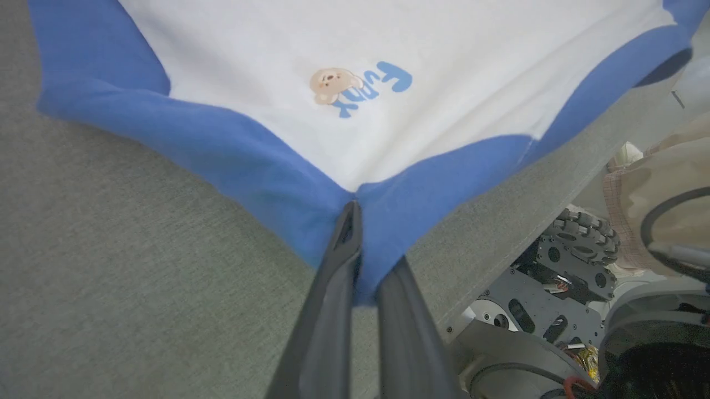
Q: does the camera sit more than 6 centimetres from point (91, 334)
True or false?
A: True.
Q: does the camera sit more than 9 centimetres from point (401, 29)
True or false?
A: True.
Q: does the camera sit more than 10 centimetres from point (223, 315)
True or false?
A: True.
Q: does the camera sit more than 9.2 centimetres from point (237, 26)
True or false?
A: True.
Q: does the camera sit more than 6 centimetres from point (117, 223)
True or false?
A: True.
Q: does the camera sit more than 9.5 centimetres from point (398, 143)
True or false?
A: True.
